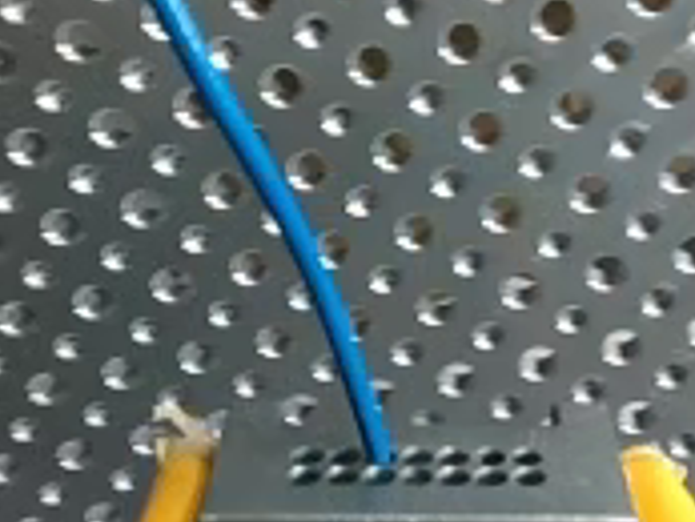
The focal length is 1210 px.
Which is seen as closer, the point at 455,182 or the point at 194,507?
the point at 194,507

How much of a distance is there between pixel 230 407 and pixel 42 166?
0.242 ft

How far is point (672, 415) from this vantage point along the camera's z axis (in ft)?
0.946

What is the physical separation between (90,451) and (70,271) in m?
0.052

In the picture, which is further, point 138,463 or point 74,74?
point 138,463

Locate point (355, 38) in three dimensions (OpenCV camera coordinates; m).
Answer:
(0.002, -0.047, 0.259)

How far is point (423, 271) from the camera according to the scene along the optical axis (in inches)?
11.02

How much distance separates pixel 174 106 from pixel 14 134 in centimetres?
3.8

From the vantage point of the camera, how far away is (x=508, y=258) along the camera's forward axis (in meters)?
0.276

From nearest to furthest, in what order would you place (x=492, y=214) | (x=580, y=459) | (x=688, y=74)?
(x=580, y=459)
(x=688, y=74)
(x=492, y=214)

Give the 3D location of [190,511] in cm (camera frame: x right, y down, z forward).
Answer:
(-1.6, 2.5, 12.2)

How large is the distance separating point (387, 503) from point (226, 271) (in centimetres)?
17.6

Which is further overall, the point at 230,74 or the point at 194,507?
the point at 230,74

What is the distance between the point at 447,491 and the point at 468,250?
166 millimetres

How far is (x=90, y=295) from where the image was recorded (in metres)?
0.296

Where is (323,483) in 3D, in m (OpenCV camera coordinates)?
(-0.002, 0.022, 0.117)

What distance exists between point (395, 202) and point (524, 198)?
29 millimetres

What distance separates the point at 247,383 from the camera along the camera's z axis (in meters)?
0.300

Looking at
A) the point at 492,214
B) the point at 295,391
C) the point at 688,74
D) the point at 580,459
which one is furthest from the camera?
the point at 295,391

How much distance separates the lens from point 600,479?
11.7 cm

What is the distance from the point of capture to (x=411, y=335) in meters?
0.287

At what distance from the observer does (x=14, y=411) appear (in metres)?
0.309

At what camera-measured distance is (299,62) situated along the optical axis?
0.861 ft
